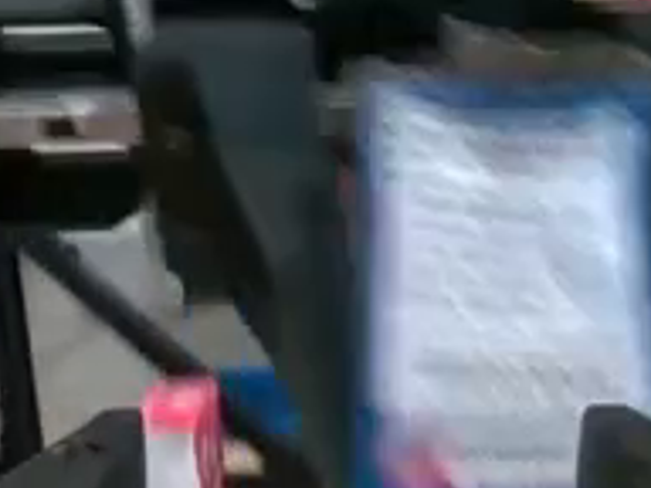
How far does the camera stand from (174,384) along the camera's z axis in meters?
0.672

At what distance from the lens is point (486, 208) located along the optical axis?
0.485 ft

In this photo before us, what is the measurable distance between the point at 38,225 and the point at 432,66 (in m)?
0.085

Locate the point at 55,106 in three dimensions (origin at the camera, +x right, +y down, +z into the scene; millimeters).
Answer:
(-52, -26, 207)

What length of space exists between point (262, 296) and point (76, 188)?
0.242ft

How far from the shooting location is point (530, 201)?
14.8cm

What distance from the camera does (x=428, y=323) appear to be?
0.462ft

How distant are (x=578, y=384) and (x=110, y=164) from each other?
12.1 cm

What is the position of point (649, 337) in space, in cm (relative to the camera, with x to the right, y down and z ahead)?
(4.1, 1.2, 14.1)

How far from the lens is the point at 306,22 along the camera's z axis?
20.1 cm

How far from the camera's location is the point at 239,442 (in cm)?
75.8

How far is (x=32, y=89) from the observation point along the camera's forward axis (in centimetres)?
20.6

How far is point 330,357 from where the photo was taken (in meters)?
0.154

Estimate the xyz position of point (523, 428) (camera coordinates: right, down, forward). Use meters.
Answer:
(0.024, 0.023, 0.135)

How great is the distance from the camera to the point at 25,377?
2.435 feet
